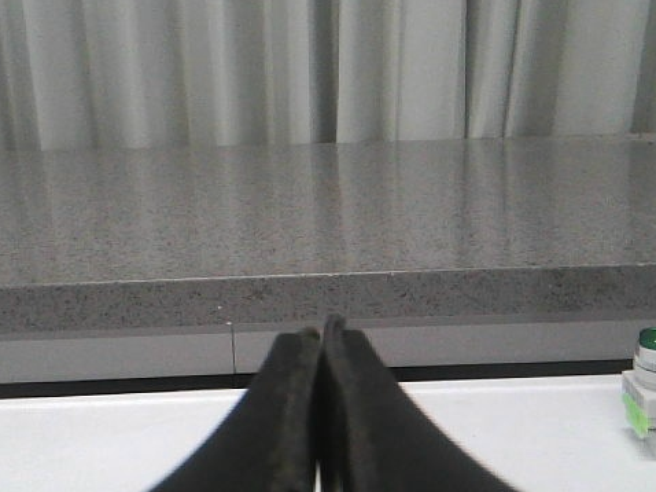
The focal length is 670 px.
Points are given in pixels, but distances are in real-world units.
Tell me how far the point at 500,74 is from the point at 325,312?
0.721m

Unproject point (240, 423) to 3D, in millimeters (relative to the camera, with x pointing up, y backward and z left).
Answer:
(-23, -88, 11)

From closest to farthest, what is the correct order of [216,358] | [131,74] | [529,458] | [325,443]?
[325,443], [529,458], [216,358], [131,74]

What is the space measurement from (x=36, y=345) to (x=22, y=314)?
0.031m

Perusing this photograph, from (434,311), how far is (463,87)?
2.220ft

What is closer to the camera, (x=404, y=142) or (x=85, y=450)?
(x=85, y=450)

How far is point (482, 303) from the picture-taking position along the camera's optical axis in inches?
20.80

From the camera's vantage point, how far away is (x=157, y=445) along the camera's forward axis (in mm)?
479

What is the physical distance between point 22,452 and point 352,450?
1.520 feet

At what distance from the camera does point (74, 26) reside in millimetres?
1082

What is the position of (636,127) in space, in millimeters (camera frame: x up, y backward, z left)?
(210, -1197, -543)

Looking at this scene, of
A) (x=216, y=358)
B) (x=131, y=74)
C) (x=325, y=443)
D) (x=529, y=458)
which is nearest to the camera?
(x=325, y=443)

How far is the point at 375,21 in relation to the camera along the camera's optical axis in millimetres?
1083

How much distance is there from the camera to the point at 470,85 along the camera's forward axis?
44.22 inches

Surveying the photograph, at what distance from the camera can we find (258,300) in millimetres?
524

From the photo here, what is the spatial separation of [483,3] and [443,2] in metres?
0.071

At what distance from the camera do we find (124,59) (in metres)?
1.071

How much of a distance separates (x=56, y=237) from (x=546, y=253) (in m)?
0.443

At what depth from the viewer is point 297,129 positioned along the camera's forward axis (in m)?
1.124

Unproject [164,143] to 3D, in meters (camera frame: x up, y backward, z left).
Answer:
(0.174, -1.139, 0.280)

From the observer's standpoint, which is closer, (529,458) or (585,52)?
(529,458)

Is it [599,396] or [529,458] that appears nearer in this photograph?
[529,458]

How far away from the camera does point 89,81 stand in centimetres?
111.4
